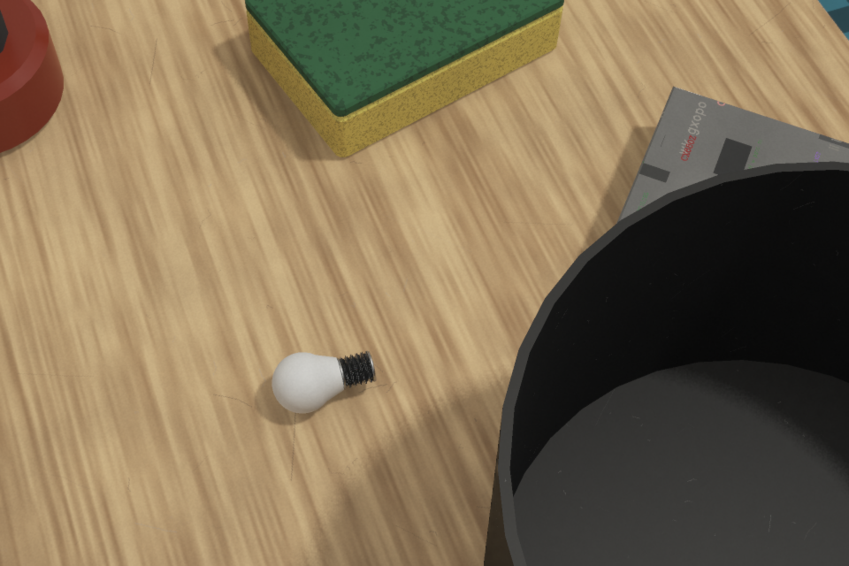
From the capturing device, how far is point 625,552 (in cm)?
40.8

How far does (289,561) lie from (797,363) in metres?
0.196

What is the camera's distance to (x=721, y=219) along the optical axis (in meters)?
0.369

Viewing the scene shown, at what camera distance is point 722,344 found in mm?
438

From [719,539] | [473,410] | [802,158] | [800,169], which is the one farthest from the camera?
[802,158]

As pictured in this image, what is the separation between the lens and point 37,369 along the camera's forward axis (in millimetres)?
443

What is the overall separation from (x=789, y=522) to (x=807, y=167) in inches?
5.12

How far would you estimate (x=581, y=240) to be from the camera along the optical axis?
480 mm

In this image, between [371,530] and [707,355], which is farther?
[707,355]

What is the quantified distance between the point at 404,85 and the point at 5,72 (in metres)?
0.155

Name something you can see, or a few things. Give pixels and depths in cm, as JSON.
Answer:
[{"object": "bulb", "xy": [318, 378], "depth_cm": 42.3}]

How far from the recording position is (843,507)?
41.9 centimetres

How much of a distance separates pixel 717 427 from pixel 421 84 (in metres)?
0.177

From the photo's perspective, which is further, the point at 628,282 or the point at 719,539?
the point at 719,539

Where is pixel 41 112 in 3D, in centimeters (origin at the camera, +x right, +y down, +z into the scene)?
(-15.5, -6.9, 49.2)

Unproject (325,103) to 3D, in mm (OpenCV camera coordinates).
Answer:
(-39, -70, 477)

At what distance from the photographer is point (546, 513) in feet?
1.361

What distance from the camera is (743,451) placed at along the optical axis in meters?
0.429
